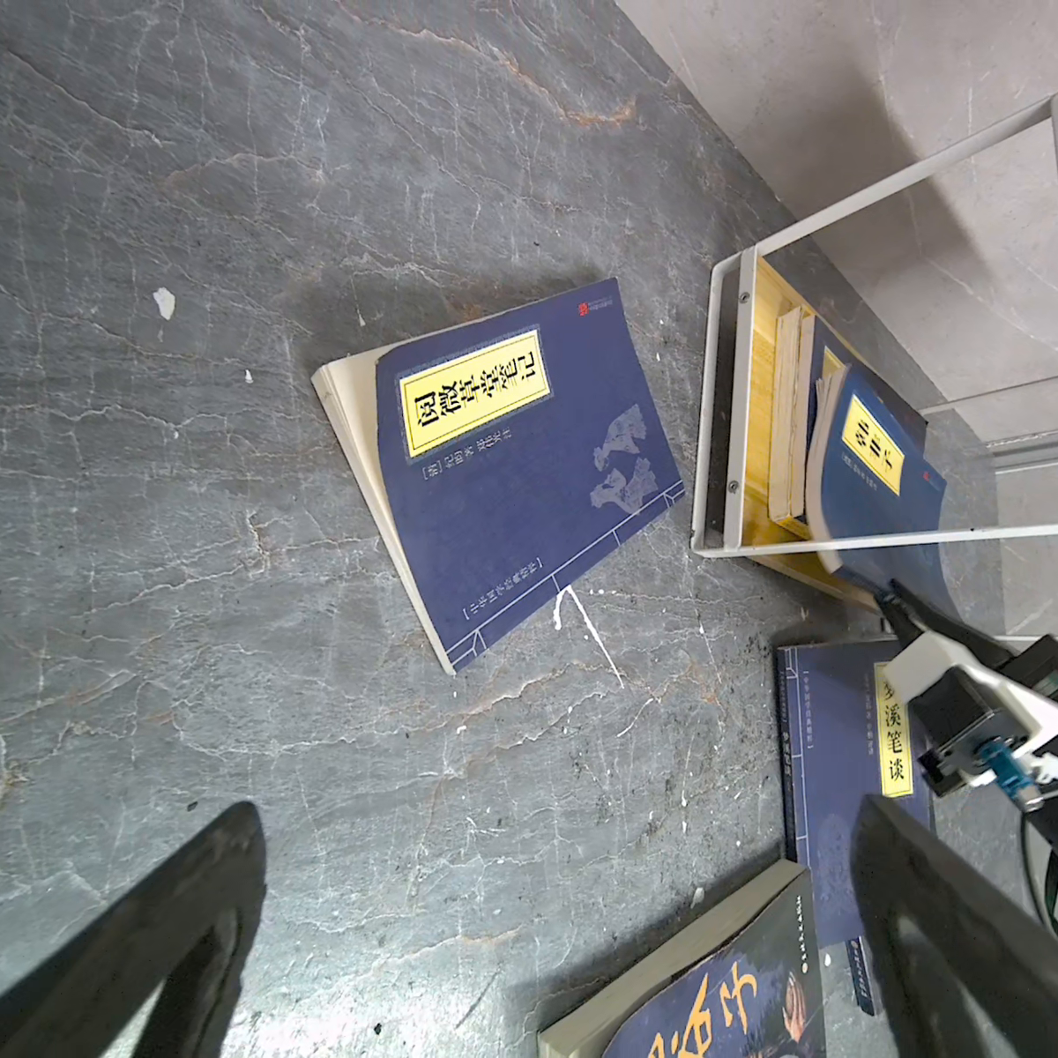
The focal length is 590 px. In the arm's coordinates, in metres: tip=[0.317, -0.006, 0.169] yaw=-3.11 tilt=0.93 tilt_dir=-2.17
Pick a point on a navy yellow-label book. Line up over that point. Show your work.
Navy yellow-label book: at (521, 477)
Going straight down, the gripper lands at: (282, 741)
Gap right in the picture ≈ 0.094 m
Gap up in the picture ≈ 0.107 m
Picture right, in the arm's axes = (cos(yaw), sin(yaw)) = (cos(-3.11), sin(-3.11)) = (-1.000, -0.032)
Picture up, in the arm's axes = (-sin(yaw), cos(yaw)) = (0.032, -1.000)
Move = gap right × picture right + gap up × picture up = 0.094 × (-1.000, -0.032) + 0.107 × (0.032, -1.000) = (-0.091, -0.110) m
Goal = tip + move = (0.317, -0.006) + (-0.091, -0.110) = (0.226, -0.116) m
Distance to move = √((-0.091)² + (-0.110)²) = 0.143 m
Already lined up (within 0.02 m)? 0.143 ≥ 0.02, so no
